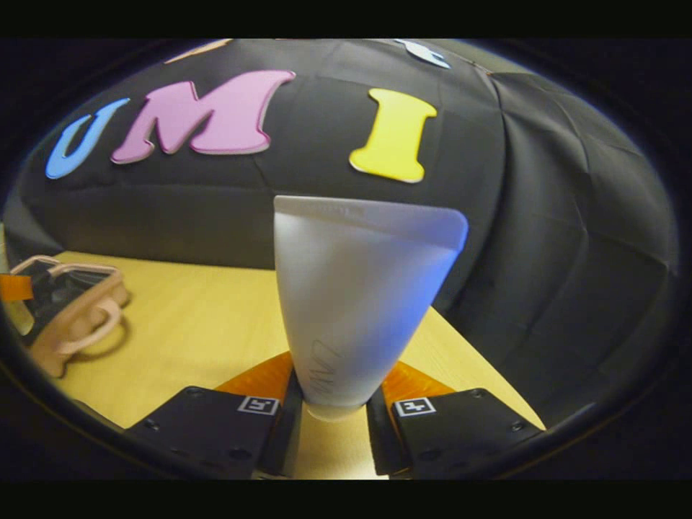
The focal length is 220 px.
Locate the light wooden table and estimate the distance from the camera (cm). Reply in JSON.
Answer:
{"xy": [196, 331], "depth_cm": 21.3}

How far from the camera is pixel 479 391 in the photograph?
62mm

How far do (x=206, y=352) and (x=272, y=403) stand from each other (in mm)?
188

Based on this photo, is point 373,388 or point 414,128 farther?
point 414,128

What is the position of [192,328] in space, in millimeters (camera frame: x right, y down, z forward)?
(-201, 98, 217)

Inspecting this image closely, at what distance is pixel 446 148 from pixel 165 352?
66.7 centimetres

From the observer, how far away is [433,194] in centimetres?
46.4

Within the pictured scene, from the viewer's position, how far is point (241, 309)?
0.963ft

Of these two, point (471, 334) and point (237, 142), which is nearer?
point (237, 142)

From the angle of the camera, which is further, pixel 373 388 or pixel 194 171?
pixel 194 171

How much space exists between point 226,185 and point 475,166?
23.47 inches

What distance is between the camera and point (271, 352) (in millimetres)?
219

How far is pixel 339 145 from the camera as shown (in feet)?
1.198

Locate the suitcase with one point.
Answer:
(70,310)

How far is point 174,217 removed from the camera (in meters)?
0.353

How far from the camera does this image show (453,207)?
49.4 centimetres

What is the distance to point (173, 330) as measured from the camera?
0.654 feet

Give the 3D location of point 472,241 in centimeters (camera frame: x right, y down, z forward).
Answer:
(37.9, -7.0, 56.7)

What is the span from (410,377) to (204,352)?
0.219 m
